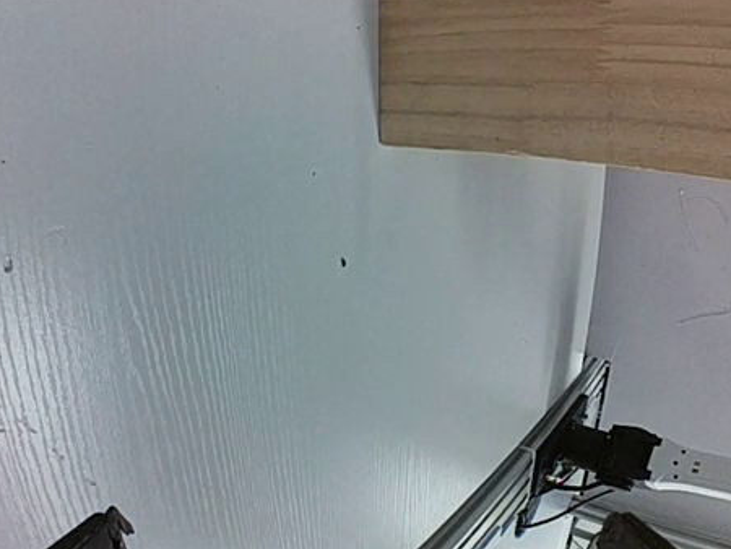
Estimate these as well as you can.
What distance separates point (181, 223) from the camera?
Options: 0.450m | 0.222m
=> 0.222m
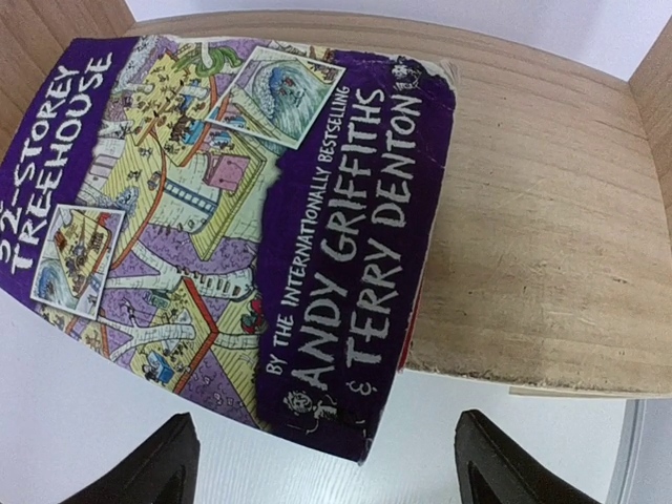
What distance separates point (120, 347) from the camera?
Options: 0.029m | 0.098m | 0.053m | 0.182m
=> 0.098m
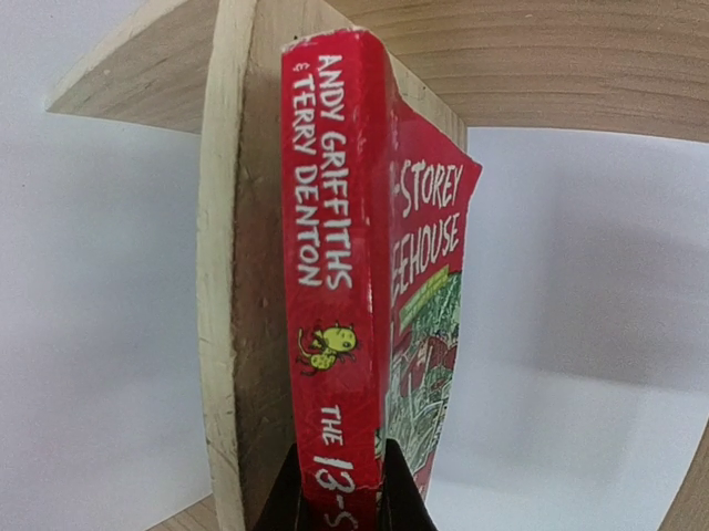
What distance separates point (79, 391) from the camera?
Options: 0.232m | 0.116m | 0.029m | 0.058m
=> 0.232m
